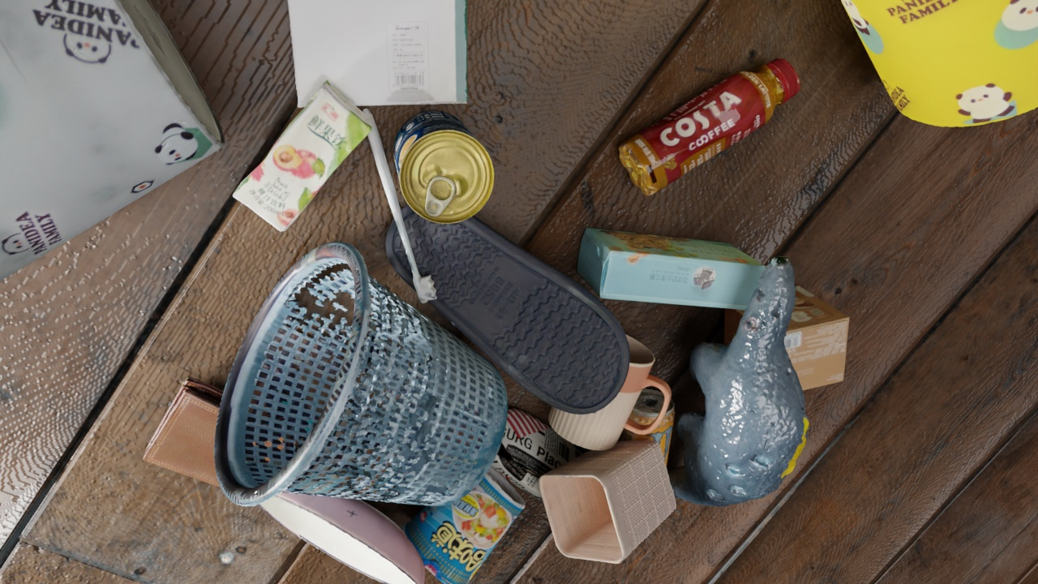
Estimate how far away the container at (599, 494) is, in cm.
76.8
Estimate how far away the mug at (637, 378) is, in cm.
77.5
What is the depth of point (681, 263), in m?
0.72
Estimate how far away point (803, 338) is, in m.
0.77
